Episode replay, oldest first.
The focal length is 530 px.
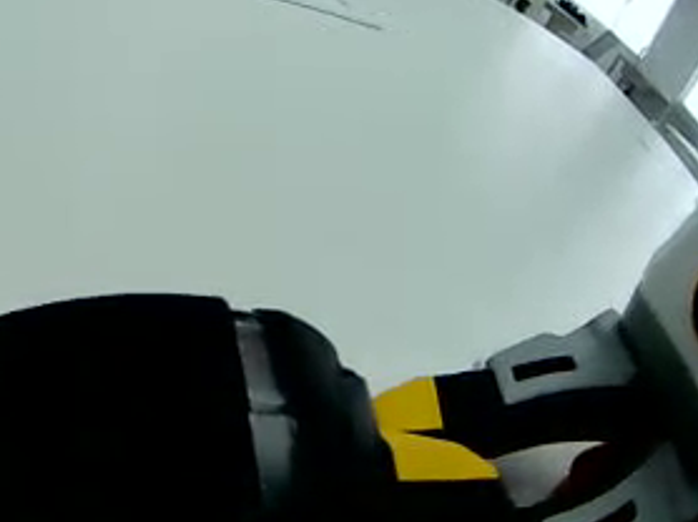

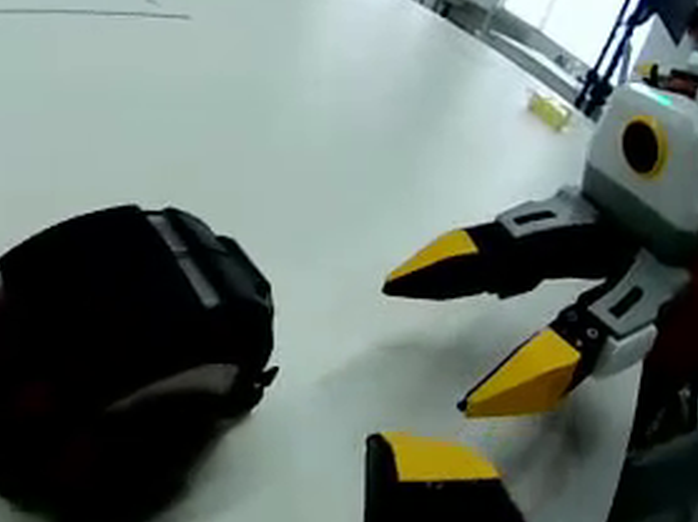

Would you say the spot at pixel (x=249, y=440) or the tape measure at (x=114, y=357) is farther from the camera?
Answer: spot at pixel (x=249, y=440)
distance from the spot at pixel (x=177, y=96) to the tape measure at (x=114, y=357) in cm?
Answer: 30.4
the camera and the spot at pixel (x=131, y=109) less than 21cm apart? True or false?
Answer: false
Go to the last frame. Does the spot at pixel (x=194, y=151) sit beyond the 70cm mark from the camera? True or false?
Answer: false
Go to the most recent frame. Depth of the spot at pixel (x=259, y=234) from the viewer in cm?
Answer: 28.2
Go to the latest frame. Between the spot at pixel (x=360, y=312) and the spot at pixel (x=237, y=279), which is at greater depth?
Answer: spot at pixel (x=360, y=312)
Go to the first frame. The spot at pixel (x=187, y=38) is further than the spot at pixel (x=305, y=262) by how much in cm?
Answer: 7.4
